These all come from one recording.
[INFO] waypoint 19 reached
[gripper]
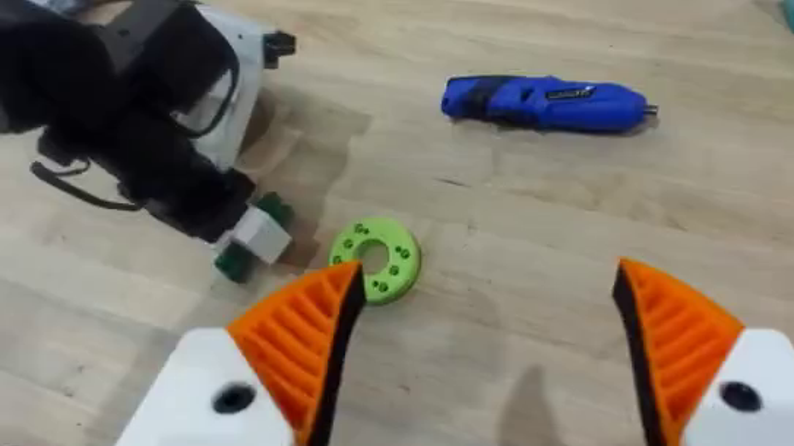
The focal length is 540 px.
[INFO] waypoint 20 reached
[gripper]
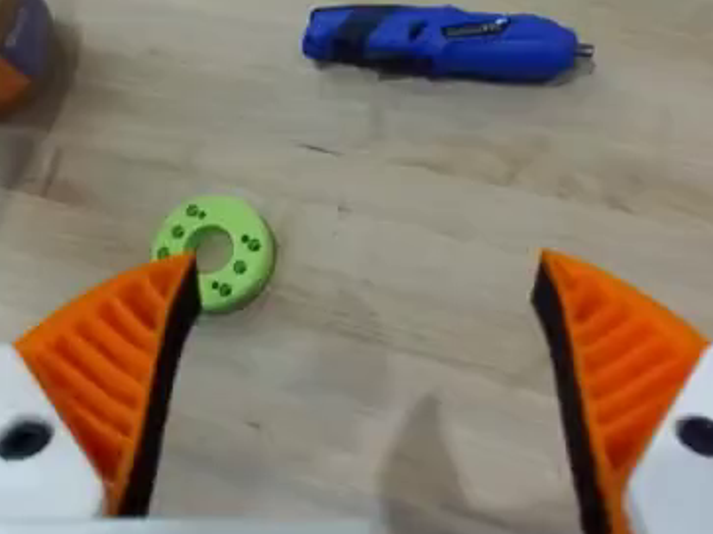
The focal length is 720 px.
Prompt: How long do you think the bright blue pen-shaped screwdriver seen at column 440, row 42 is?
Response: around 0.22 m

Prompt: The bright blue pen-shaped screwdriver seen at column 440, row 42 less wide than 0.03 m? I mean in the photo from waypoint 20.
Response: no

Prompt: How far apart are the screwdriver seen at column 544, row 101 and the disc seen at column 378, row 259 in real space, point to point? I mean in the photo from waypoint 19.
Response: around 0.23 m

